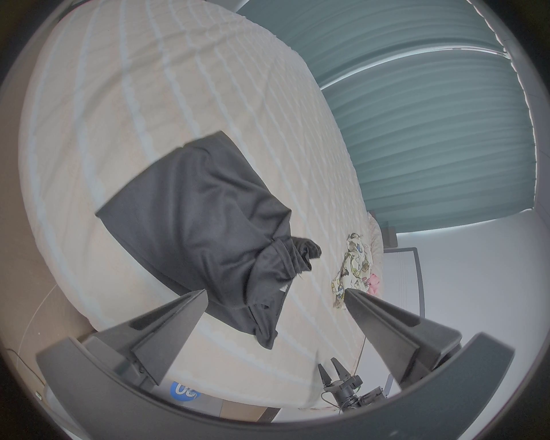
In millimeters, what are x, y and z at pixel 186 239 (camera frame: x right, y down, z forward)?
(-97, 22, 149)

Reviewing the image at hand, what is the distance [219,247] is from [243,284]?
0.057 metres

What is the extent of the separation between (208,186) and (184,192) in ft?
0.098

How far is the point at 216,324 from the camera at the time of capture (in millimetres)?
168

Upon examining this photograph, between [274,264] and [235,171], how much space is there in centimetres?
14.7

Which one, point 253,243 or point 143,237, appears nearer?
point 143,237

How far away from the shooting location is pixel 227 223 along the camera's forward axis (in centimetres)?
18.1

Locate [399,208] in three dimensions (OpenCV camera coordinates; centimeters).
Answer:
(139.3, -13.7, 135.6)

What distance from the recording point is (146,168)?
13.2cm

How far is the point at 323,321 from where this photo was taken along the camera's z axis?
0.392 meters

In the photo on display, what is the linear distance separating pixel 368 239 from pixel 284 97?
1.091m

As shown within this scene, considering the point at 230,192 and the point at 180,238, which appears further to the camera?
the point at 230,192

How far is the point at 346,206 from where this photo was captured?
702mm

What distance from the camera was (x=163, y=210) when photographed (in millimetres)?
135

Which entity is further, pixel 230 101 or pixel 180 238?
pixel 230 101

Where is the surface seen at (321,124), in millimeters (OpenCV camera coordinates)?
(233, -475, 639)

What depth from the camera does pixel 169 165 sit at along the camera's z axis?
0.141 m

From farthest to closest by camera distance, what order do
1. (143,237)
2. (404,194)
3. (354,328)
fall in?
(404,194), (354,328), (143,237)

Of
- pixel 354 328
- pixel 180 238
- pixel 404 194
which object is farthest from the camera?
pixel 404 194

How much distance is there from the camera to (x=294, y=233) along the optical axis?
0.330 meters

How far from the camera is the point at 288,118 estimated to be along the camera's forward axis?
1.284 ft

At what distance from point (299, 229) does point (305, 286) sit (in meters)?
0.139

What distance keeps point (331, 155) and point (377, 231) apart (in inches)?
36.17
